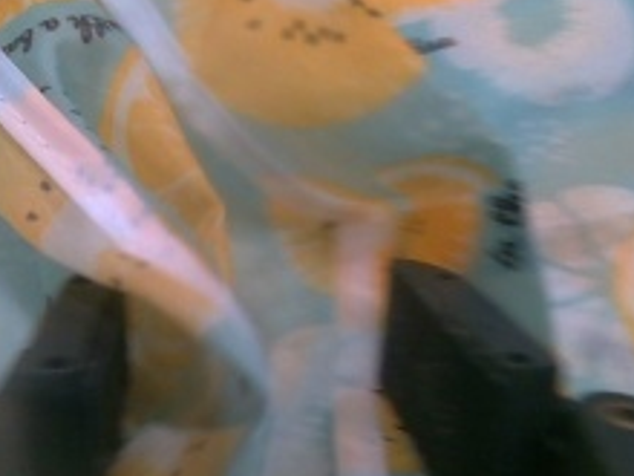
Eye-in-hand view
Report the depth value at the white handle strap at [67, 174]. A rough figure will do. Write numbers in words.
nine centimetres
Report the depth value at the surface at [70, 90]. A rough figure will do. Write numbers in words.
ten centimetres
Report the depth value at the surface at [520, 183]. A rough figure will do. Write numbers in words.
ten centimetres
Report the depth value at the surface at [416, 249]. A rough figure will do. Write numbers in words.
ten centimetres
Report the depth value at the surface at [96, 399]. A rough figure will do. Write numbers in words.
seven centimetres
